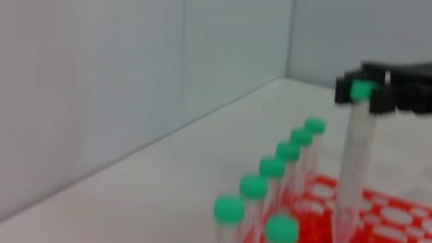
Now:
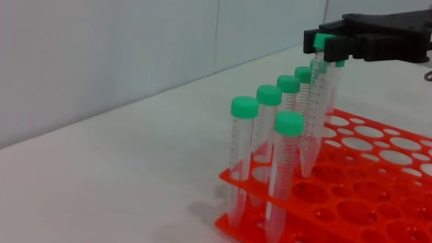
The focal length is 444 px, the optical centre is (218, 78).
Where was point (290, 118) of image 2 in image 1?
[283, 225]
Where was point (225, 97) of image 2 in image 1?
[197, 155]
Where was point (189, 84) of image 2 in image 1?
[157, 141]
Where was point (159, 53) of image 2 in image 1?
[123, 114]
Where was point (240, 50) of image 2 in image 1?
[209, 97]
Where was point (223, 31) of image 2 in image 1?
[190, 81]
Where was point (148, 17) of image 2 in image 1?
[109, 78]
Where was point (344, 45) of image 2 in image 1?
moved
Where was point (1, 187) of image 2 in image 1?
out of view
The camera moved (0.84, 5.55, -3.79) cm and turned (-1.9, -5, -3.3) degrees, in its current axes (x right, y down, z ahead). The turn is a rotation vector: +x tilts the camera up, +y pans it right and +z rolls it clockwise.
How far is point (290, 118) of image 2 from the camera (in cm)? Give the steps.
Same point in image 1: (283, 225)
Lens distortion: small
Without the rotation = (283, 225) rotated by (1.9, 5, 3.3) degrees = (314, 216)
Shift in y = 216 - 118 = 98 px
Pixels from centre = 216 - 78 = 138 px
Depth = (focal length * move down - pixels from centre * move ahead) / shift = (444 * 5.55 - 138 * (-3.79)) / 98 = (2464.2 - (-523.02)) / 98 = 2987.22 / 98 = 30.5 cm
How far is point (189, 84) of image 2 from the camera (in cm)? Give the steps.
Same point in image 1: (157, 141)
Lens distortion: small
Without the rotation = (157, 141) rotated by (1.9, 5, 3.3) degrees = (193, 123)
Shift in y = 123 - 84 = 39 px
Pixels from centre = 123 - 78 = 45 px
Depth = (focal length * move down - pixels from centre * move ahead) / shift = (444 * 5.55 - 45 * (-3.79)) / 39 = (2464.2 - (-170.55)) / 39 = 2634.75 / 39 = 67.6 cm
